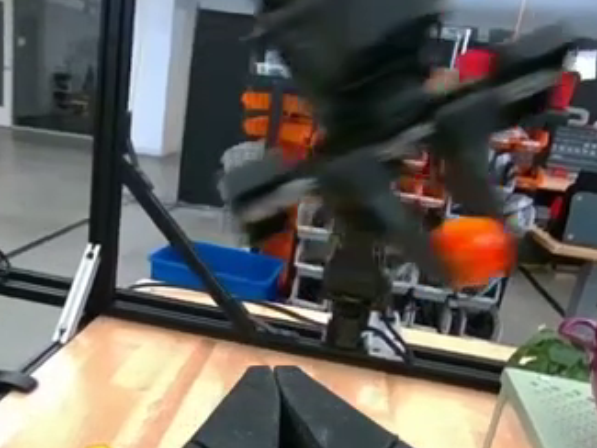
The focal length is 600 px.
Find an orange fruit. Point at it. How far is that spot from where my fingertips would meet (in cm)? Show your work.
Where the fingertips would meet: at (268, 389), depth ≈ 10.9 cm
Orange fruit: at (473, 241), depth ≈ 26.8 cm
Forward = object depth - fingertip depth = 26.8 - 10.9 = 15.9 cm
Right of the fingertips ≈ 10.8 cm
Down from the fingertips ≈ -4.0 cm
Straight-line distance = √(forward² + right² + down²) = √(15.9² + 10.8² + (-4.0)²) = 19.6 cm
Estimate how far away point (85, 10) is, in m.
5.03
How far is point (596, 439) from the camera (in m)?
0.40
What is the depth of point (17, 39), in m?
5.08
